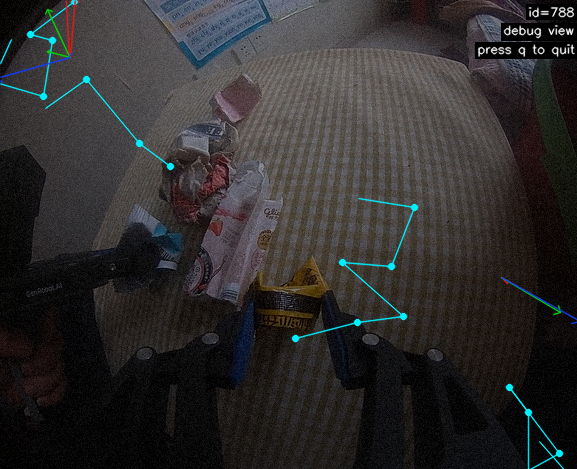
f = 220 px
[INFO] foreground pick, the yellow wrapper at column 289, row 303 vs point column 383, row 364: Point column 383, row 364
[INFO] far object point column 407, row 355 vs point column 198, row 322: Point column 198, row 322
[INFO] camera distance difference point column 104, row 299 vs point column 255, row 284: 100 mm
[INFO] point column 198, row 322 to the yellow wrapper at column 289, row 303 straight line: 103 mm
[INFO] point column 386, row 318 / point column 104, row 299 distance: 330 mm
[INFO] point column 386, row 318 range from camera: 130 mm
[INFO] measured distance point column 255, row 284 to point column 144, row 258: 85 mm
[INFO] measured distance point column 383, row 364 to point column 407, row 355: 17 mm
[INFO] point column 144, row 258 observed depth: 132 mm
